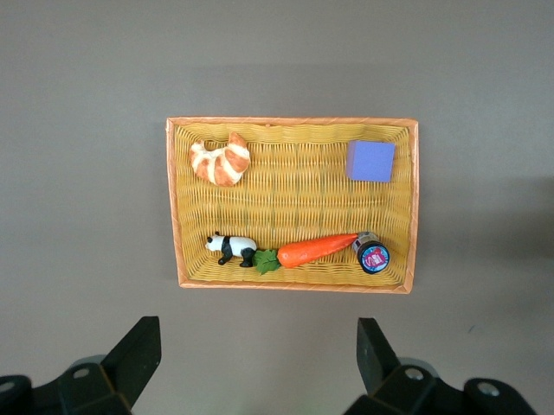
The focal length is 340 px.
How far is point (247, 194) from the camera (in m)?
0.599
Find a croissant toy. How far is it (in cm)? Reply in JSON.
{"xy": [222, 166], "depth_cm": 54.8}
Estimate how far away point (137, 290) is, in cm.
64.3
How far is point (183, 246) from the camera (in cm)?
57.3
